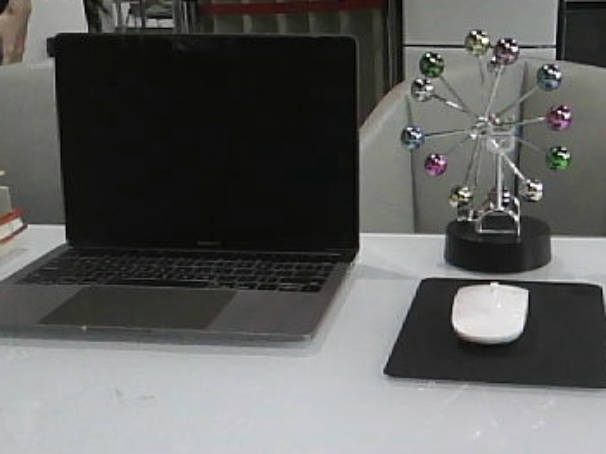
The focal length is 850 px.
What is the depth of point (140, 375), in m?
0.61
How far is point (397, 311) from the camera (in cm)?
71.8
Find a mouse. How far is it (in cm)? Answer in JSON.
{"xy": [487, 311], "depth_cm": 65.4}
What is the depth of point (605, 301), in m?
0.73
